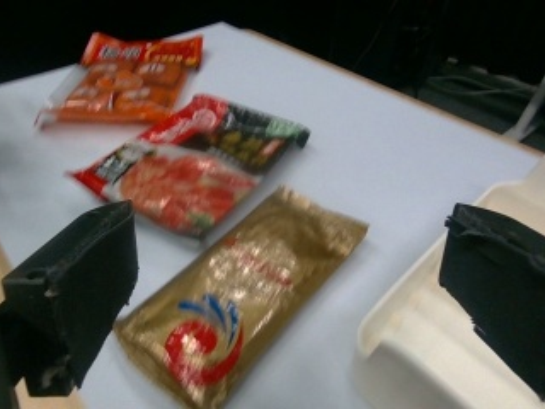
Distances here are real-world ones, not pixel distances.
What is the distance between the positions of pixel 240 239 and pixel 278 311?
6.8 centimetres

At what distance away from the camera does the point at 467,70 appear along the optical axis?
2093 mm

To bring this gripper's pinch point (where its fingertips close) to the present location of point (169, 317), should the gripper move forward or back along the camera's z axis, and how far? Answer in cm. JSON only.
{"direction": "forward", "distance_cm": 13.4}

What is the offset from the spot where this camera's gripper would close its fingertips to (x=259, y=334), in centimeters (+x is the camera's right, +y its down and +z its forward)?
(-1.1, 8.0, 13.2)

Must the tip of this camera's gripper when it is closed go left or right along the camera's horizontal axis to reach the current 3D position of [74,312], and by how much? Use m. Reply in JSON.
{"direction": "left", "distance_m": 0.035}

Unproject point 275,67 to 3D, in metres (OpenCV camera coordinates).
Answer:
(0.003, -0.217, 0.586)

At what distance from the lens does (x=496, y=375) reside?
25.1 centimetres

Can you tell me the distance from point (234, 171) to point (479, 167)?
0.273m

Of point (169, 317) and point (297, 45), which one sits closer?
point (169, 317)

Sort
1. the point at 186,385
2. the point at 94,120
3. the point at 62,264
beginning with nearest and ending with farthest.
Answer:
the point at 62,264
the point at 186,385
the point at 94,120

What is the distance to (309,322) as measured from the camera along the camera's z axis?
274 mm

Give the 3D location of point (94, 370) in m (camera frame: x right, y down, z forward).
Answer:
(-0.119, 0.111, 0.239)

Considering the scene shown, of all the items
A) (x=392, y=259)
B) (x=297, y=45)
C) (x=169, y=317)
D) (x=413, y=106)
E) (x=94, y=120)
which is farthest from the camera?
(x=297, y=45)

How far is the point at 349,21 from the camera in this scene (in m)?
1.550

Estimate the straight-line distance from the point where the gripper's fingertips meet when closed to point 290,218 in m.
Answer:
0.209

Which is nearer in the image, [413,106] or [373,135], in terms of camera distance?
[373,135]

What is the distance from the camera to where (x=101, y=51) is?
0.580m

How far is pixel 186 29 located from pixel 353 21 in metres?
0.687

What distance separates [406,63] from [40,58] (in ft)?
5.158

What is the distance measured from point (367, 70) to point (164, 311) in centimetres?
169.3

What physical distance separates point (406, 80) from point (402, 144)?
1580 mm

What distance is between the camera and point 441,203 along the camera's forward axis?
37.6 cm

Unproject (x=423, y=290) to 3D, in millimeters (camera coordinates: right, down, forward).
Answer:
(114, 65, 288)

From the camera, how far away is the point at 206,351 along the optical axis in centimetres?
23.0

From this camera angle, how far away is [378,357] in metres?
0.187

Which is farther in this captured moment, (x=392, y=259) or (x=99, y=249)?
(x=392, y=259)

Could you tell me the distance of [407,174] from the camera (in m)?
0.406
